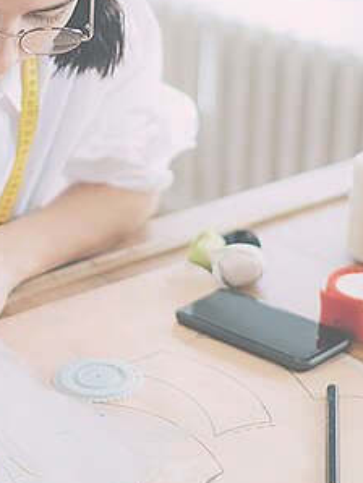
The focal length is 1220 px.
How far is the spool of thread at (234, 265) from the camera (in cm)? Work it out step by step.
Opposite edges: (211, 268), (264, 268)
Physical span parallel to the image plane ~ 6.0 cm
Span in the image = 264 - 211 = 53 px
Distance from the camera = focal length * physical span / span in the image = 1220 * 6.0 / 53 = 138.1 cm
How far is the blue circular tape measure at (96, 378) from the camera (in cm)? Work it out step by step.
Opposite edges: (54, 381), (138, 381)
Physical span parallel to the image plane ~ 8.3 cm
Span in the image = 138 - 54 = 84 px
Distance from the camera = focal length * physical span / span in the image = 1220 * 8.3 / 84 = 120.5 cm
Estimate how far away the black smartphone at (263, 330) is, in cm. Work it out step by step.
Opposite edges: (189, 304), (332, 358)
Physical span parallel to the image plane ~ 16.0 cm
Span in the image = sqrt((332 - 189)**2 + (358 - 304)**2) = 153 px
Distance from the camera = focal length * physical span / span in the image = 1220 * 16.0 / 153 = 127.6 cm
